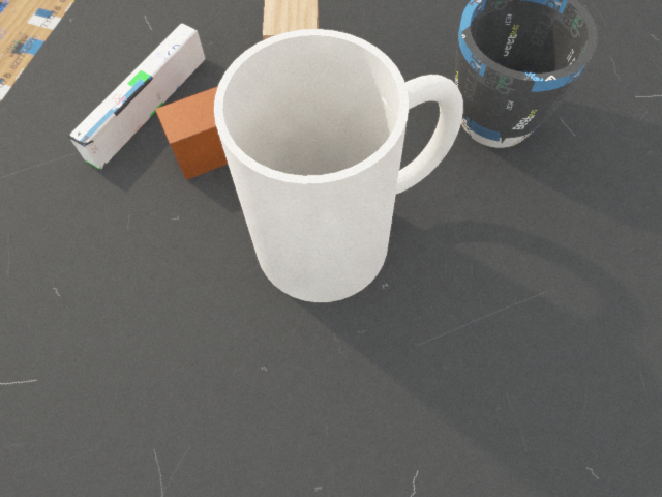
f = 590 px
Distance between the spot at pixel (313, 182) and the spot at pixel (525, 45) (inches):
7
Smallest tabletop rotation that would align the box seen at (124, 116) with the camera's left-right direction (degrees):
58
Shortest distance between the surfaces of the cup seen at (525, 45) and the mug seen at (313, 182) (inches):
1
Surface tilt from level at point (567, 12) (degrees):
89
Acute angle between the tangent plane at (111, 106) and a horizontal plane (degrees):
1
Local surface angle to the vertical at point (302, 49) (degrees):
0
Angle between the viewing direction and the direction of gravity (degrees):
26
